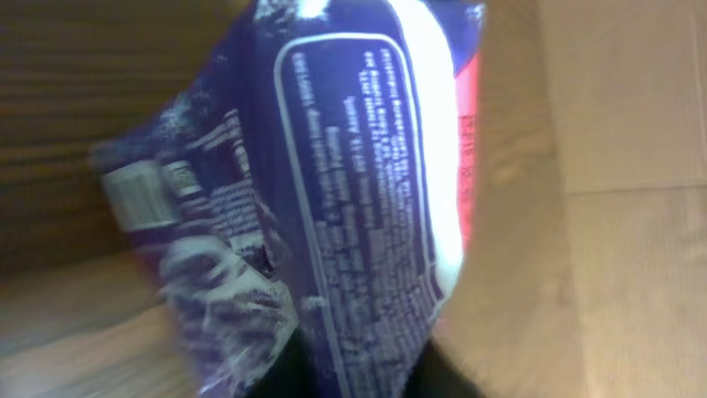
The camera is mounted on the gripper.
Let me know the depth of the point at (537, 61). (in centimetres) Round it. 55cm
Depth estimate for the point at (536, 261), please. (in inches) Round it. 18in
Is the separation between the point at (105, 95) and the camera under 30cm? Yes
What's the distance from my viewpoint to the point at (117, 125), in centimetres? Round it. 14cm
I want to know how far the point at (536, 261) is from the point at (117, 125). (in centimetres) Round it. 48cm
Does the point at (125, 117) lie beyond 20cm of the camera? No
